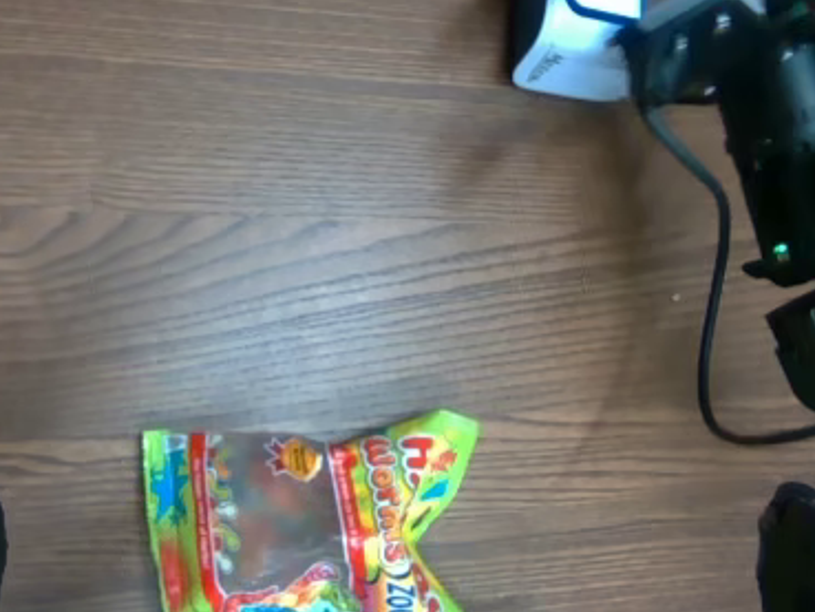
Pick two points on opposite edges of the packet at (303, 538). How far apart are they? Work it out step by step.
Physical span ≈ 14.1 cm
Edge pixels: (151, 540), (421, 537)
Apparent span = √((421 - 151)² + (540 - 537)²) = 270 px
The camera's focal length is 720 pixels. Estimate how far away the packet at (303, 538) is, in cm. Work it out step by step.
Distance = focal length × physical span / apparent span = 720 × 14.1 / 270 = 37.6 cm
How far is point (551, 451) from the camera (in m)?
0.448
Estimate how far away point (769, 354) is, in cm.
51.0
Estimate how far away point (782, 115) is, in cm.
34.6
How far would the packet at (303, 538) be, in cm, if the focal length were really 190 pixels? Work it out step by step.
Distance = focal length × physical span / apparent span = 190 × 14.1 / 270 = 9.9 cm
